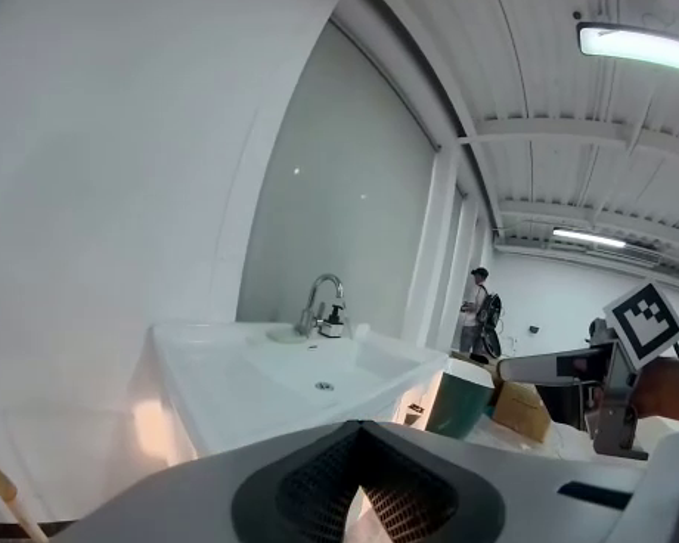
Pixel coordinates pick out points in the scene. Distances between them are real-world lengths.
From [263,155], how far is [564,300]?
6286mm

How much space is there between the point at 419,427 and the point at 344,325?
615mm

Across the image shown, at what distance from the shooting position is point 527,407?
148.5 cm

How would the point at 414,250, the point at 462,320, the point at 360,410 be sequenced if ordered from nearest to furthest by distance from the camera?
the point at 360,410 → the point at 414,250 → the point at 462,320

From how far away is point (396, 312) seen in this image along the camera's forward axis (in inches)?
73.81

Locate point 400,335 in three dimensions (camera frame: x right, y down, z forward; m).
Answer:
(0.582, 0.605, 1.995)

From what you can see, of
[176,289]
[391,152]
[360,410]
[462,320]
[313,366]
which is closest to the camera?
[360,410]

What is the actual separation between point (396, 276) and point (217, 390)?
163.3 cm

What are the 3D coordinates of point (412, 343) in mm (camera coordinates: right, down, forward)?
(697, 676, 1970)

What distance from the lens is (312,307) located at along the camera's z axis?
0.852 metres

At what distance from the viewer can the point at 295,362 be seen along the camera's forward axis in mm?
726

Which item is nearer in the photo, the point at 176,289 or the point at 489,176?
the point at 176,289

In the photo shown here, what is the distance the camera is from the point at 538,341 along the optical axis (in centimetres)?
386.7

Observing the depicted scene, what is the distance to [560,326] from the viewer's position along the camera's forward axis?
3633 millimetres

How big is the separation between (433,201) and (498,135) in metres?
1.029

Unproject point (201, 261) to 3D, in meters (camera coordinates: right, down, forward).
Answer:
(-0.410, -0.038, 0.617)

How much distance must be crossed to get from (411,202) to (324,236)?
43.34 inches

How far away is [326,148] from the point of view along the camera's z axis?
45.02 inches

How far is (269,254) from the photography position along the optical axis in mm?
956

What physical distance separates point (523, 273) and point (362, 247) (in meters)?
5.241

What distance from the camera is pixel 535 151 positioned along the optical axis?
6.753 feet

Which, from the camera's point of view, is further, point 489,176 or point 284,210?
point 489,176

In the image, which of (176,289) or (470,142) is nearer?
(176,289)
